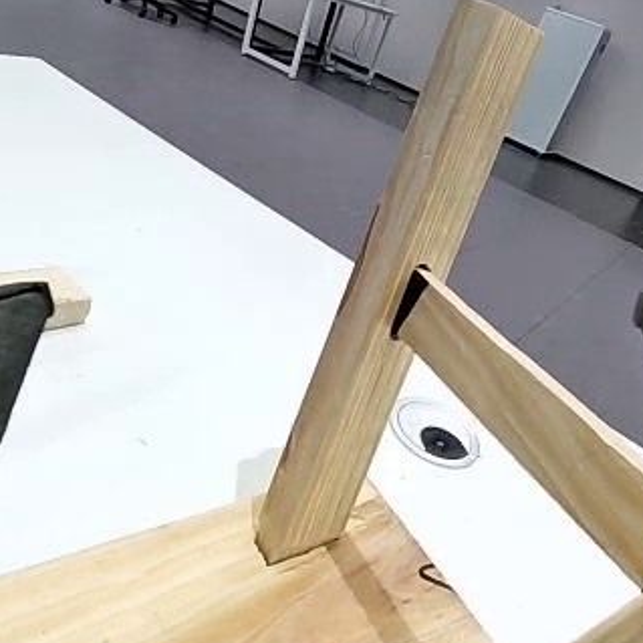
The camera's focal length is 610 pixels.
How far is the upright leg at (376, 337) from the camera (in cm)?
22.0
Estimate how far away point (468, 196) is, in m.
0.22
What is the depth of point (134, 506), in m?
0.26
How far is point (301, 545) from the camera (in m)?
0.24
